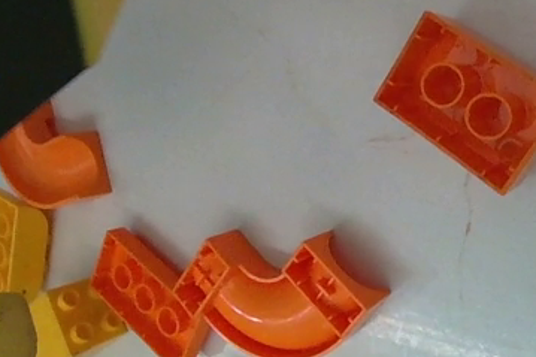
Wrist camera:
If this image had been mistakenly mirrored left-to-right, on which side of the curved orange arch located at (281,302) would the orange two-stud brick located at (475,102) appear, right or left?
left
Hit the orange two-stud brick located at (475,102) sideways toward the farthest side edge of the frame. Which way is that, right or left?
left
